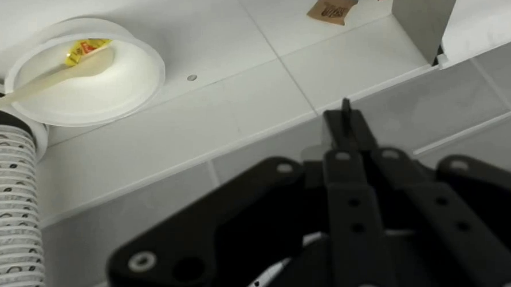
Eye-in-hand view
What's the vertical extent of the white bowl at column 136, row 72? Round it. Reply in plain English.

Its top is 5 centimetres up.

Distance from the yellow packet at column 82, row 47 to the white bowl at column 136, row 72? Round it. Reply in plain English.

Estimated: 7 centimetres.

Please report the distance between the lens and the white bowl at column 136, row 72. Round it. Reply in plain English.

49 centimetres or so.

